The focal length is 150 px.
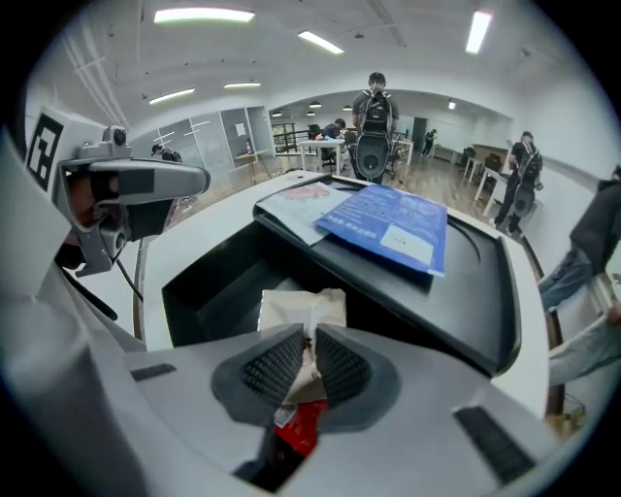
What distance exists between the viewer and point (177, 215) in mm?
2486

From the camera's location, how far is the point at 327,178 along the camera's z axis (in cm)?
20.8

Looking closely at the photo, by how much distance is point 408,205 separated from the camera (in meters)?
0.13

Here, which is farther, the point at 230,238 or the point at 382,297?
the point at 230,238

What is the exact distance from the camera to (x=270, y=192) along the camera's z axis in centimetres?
41.1

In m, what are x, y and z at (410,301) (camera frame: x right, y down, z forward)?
(0.057, 0.029, 0.073)

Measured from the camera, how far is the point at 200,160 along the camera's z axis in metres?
3.62

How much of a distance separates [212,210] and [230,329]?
0.38 m

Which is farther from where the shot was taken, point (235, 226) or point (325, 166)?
point (325, 166)

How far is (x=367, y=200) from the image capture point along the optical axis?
13.4cm

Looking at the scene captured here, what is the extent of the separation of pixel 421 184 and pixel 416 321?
135.48 inches

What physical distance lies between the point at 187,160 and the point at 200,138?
2.683 feet

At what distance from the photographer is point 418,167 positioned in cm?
330.8

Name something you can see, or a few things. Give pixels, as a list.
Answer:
- beige-red packet (301, 310)

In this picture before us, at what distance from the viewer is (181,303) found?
0.13 metres

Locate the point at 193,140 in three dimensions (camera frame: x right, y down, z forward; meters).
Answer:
(-3.716, -3.498, 3.168)

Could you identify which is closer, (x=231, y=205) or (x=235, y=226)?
(x=235, y=226)
